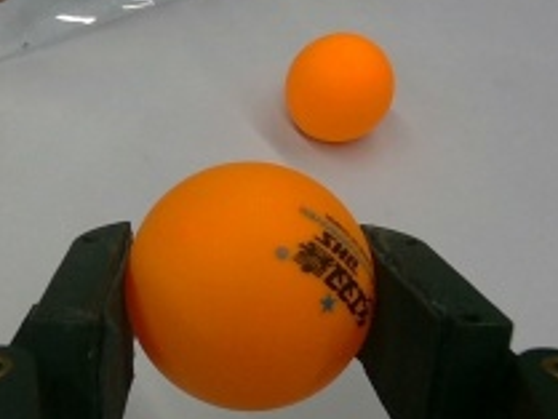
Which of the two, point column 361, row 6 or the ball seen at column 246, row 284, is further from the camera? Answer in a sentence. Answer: Point column 361, row 6 is further.
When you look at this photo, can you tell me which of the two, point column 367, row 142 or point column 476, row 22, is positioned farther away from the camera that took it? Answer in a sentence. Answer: Point column 476, row 22 is the more distant one.
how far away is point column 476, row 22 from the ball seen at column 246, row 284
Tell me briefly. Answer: approx 27.0 centimeters
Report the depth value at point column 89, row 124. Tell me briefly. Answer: 22.0 centimeters.
